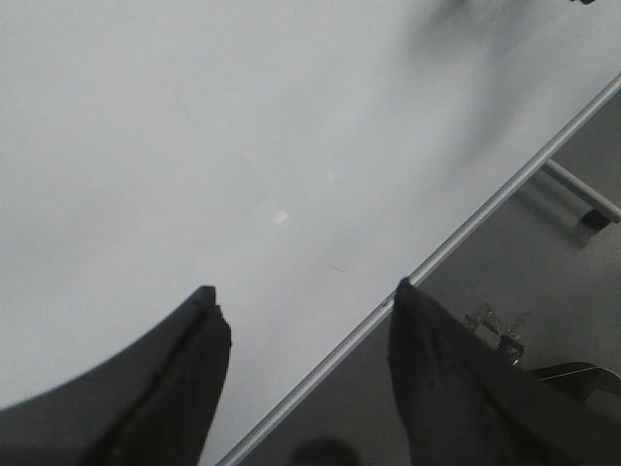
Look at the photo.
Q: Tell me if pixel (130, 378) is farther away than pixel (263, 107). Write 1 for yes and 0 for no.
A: 0
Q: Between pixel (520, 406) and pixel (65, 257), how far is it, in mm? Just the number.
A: 265
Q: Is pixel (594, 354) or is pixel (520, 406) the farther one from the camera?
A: pixel (594, 354)
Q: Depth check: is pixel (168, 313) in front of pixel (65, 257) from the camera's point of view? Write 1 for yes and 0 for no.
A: 0
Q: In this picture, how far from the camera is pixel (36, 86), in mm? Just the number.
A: 238
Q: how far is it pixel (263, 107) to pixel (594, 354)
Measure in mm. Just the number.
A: 1077
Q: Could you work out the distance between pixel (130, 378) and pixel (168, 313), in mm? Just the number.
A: 257
